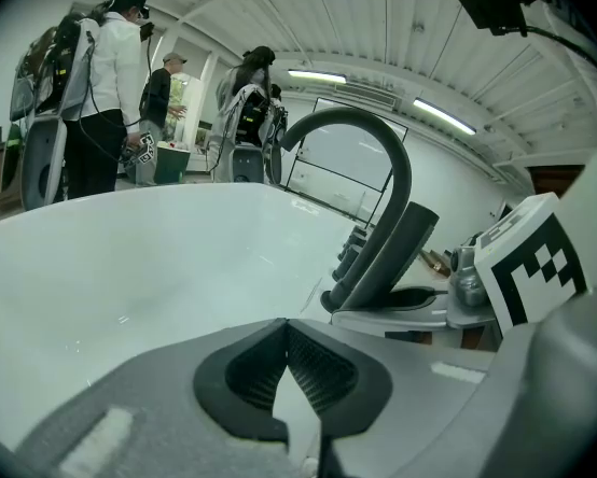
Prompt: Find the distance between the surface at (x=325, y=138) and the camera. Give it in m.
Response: 1.87 meters

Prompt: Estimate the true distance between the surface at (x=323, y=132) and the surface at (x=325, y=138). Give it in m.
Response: 0.08 meters

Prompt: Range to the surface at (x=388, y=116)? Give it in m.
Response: 2.77 meters

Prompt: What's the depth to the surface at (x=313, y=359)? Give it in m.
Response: 0.08 meters

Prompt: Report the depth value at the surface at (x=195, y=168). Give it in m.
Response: 2.79 meters

